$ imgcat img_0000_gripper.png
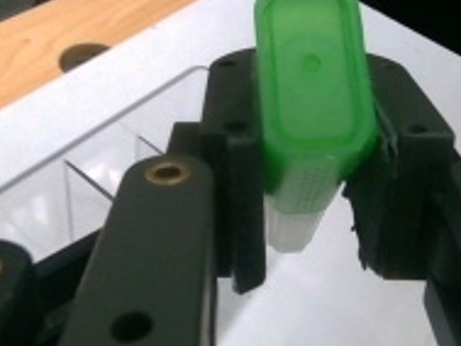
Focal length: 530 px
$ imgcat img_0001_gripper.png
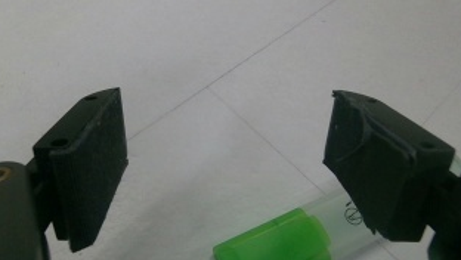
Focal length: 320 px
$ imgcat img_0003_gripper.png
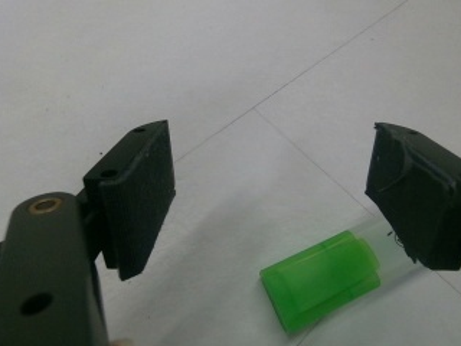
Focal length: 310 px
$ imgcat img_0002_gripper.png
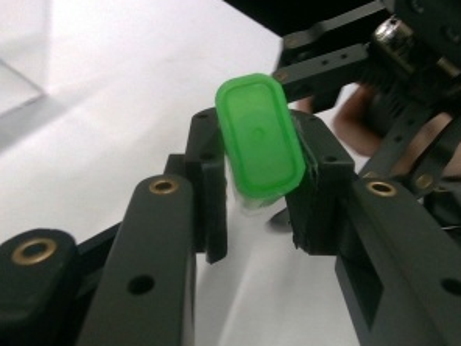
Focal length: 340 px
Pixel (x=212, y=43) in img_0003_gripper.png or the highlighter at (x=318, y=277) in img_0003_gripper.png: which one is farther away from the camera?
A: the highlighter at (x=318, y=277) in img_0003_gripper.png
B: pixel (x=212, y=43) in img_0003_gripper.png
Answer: B
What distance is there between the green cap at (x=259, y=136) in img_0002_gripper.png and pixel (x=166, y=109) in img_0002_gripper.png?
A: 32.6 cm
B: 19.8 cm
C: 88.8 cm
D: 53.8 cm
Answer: B
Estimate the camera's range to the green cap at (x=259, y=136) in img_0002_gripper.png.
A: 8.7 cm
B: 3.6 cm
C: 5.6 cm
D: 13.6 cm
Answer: A
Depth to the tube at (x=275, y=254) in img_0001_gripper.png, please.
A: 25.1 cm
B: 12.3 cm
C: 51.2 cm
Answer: B
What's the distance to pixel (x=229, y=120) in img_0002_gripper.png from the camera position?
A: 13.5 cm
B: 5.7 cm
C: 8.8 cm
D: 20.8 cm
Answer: C
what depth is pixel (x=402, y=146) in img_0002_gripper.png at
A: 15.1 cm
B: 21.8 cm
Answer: A
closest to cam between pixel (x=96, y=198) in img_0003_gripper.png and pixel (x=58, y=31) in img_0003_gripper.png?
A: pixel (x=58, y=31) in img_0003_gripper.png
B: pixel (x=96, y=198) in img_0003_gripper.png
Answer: B
